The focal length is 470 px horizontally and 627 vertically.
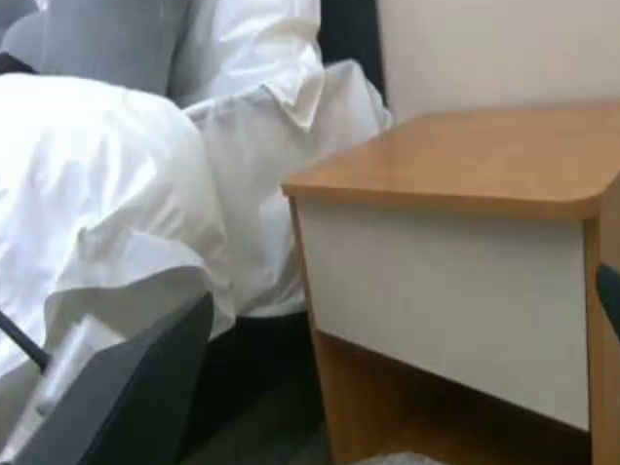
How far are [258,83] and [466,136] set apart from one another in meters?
0.33

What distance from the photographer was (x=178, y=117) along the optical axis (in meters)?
0.60

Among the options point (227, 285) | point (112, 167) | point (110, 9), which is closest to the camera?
point (112, 167)

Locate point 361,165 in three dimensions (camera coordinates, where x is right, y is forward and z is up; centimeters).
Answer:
(6.8, 61.3, 6.5)

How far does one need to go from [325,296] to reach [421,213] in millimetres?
212

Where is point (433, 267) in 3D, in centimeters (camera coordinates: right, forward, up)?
(12.8, 47.7, -2.7)

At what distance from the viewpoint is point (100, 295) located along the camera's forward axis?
0.45 meters

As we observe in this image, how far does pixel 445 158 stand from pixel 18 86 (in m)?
0.47

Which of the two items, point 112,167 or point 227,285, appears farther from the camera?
point 227,285

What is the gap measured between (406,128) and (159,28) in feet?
1.29

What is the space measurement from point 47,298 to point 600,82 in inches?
26.56

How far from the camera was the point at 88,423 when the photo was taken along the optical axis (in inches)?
3.35

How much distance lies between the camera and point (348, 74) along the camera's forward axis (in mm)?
856

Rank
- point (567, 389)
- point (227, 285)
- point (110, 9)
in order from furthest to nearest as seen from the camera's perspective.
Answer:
point (110, 9), point (227, 285), point (567, 389)

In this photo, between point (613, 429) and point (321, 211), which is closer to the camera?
point (613, 429)

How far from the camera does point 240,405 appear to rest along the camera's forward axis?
75.0 centimetres

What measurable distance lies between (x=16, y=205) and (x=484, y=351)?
44.0cm

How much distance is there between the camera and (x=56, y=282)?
1.339ft

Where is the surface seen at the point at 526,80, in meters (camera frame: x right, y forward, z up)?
(0.335, 0.696, 0.177)

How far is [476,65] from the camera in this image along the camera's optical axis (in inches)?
29.84

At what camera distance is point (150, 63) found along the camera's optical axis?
2.371 feet

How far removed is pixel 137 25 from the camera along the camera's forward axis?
28.07 inches
